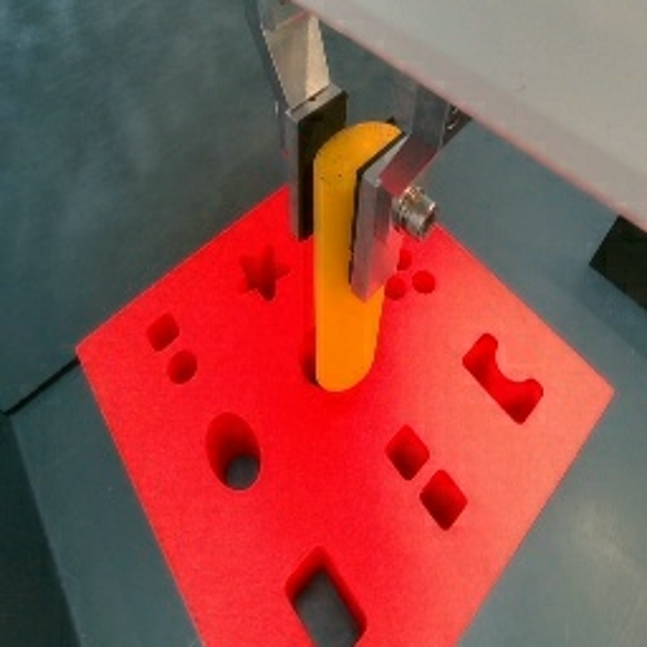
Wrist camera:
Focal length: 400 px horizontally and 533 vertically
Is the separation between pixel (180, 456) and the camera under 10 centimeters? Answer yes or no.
No

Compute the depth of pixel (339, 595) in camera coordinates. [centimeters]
22.3 centimeters from the camera.

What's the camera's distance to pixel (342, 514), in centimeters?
19.9 centimeters, roughly.

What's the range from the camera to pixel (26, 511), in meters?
Its depth is about 0.242 meters.

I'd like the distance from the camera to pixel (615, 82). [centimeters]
It's 5.4 centimeters away.

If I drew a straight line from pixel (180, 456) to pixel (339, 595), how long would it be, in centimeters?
~10.7 centimeters

